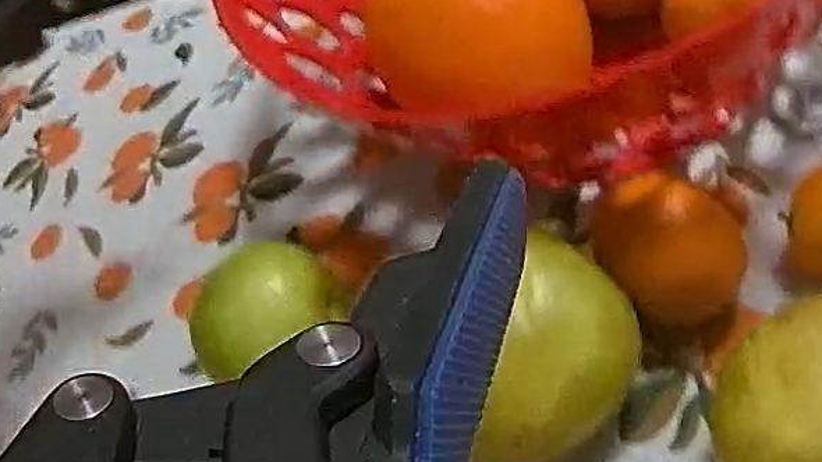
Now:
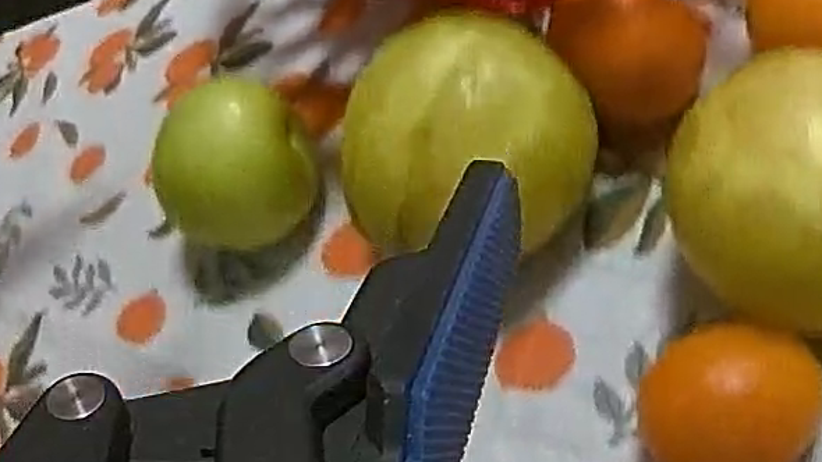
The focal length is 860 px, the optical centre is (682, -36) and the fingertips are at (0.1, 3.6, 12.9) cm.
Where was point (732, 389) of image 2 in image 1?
out of view
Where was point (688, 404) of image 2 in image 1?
out of view
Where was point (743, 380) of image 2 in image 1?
out of view
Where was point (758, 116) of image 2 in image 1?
[808, 372]
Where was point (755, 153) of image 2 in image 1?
[804, 413]
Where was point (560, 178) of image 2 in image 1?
[605, 391]
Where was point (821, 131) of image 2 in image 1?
out of view
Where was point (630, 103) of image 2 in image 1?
[672, 309]
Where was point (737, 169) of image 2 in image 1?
[785, 427]
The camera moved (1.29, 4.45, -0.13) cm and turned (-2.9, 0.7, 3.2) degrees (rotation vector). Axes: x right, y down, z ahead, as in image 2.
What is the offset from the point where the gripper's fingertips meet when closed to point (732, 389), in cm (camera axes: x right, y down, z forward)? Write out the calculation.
Match in image 1: out of view, so can't triangulate
Depth by eye ≈ 14.7 cm
Right of the camera ≈ 0.9 cm
Down from the camera ≈ 8.0 cm
Offset = (right, down, depth) - fingertips = (0.9, 8.0, 14.7) - (0.1, 3.6, 12.9) = (0.8, 4.4, 1.8) cm
If I closed now, would that point be between the fingertips? no
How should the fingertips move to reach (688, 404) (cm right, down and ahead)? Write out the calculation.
Match in image 1: out of view, so can't triangulate
Depth by eye ≈ 14.7 cm
Right of the camera ≈ 0.1 cm
Down from the camera ≈ 8.3 cm
Offset = (right, down, depth) - fingertips = (0.1, 8.3, 14.7) - (0.1, 3.6, 12.9) = (0.0, 4.7, 1.8) cm
If I closed now, would that point be between the fingertips? no
